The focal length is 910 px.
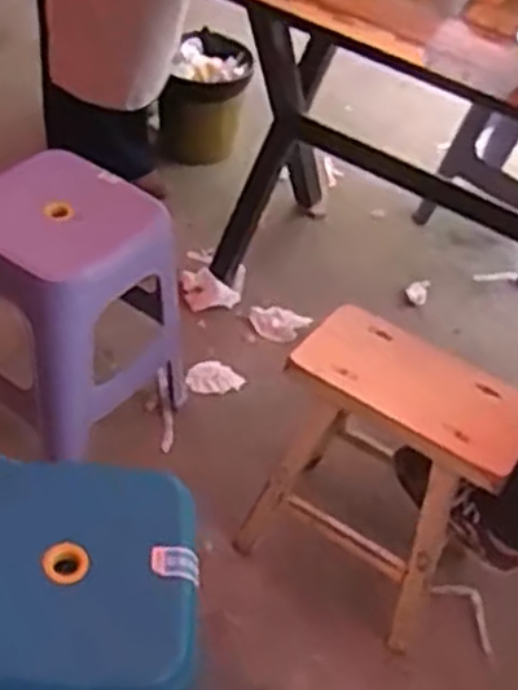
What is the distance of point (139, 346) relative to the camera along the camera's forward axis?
5.437 ft

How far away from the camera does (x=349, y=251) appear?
2.222m

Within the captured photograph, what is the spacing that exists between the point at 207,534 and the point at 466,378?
1.718 ft

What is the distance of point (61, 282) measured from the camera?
5.246ft

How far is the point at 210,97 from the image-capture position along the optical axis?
2.264m

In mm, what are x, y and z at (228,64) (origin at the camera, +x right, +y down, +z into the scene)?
(-77, -701, 2249)

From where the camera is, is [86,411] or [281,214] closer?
[86,411]

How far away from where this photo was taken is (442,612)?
1.549m

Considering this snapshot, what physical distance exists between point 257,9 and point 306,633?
1028 mm

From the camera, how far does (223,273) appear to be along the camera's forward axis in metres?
1.973

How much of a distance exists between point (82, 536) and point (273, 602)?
57.5cm

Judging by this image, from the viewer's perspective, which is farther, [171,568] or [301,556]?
[301,556]

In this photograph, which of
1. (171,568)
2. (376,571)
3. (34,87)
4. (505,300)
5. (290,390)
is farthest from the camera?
(34,87)

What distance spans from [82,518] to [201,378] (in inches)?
33.79

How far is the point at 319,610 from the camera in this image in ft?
4.826

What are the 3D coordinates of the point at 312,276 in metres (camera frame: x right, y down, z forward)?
(0.128, -0.165, 2.196)

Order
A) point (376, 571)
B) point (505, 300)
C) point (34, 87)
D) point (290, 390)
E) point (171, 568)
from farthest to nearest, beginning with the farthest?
1. point (34, 87)
2. point (505, 300)
3. point (290, 390)
4. point (376, 571)
5. point (171, 568)

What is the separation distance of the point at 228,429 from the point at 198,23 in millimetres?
1148

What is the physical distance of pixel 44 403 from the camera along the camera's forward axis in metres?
1.665

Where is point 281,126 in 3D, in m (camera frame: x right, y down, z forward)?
(0.047, -0.462, 1.914)

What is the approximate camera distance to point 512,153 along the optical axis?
2.429 m

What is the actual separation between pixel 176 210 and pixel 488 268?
2.520 feet

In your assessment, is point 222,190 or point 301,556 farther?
point 222,190
